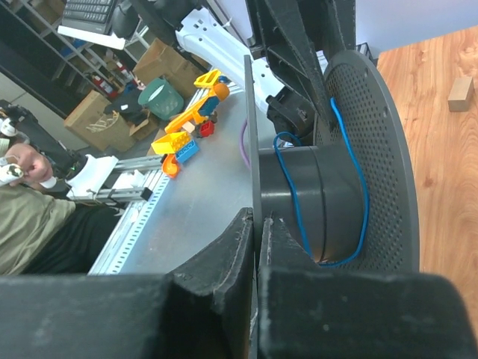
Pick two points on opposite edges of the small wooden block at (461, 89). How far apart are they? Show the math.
Real size ≈ 5.9 cm
Endpoints: (456, 111), (465, 76)
Size in the image = √((465 - 456)² + (111 - 76)²) = 36 px
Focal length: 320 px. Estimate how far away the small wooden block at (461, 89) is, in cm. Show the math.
Depth = focal length · real size / size in the image = 320 · 5.9 / 36 = 52.4 cm
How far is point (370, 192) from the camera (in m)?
0.180
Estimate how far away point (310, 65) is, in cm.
20.8
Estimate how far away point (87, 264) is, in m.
1.039
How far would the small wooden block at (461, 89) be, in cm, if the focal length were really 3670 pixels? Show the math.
Depth = focal length · real size / size in the image = 3670 · 5.9 / 36 = 601.5 cm
